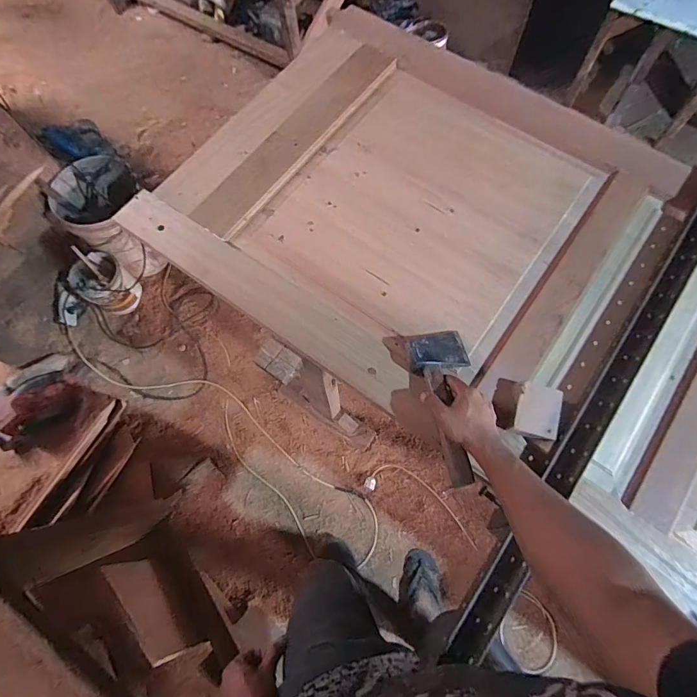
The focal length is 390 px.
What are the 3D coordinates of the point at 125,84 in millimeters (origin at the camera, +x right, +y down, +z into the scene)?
(-1111, -1305, 2072)

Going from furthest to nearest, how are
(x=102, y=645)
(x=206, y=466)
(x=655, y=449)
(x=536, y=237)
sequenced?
1. (x=206, y=466)
2. (x=102, y=645)
3. (x=536, y=237)
4. (x=655, y=449)

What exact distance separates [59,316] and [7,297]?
0.544 ft

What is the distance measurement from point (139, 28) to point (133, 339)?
5.148ft

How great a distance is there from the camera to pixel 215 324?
1598 millimetres

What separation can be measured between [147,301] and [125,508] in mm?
836

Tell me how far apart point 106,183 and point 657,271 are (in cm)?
162.7

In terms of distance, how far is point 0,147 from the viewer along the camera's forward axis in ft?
3.989

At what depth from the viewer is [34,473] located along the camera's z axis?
1.429 m

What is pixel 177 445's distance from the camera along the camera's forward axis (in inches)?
54.86

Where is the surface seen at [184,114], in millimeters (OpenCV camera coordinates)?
(-864, -1222, 2175)

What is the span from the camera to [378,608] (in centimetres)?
117.4

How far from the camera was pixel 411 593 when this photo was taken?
118.4 centimetres

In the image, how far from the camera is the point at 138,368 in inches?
61.35

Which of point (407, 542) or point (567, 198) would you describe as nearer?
point (567, 198)

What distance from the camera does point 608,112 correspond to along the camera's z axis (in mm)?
1778

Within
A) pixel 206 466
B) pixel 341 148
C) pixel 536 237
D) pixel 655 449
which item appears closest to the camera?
pixel 655 449

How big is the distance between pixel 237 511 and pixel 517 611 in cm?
94.7

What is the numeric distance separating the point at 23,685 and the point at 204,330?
121.3cm

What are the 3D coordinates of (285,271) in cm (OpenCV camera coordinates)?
(-12.5, -14.9, 78.9)

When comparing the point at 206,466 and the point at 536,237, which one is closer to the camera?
the point at 536,237

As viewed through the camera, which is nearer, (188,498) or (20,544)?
(20,544)

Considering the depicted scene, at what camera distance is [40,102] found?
1.973 m
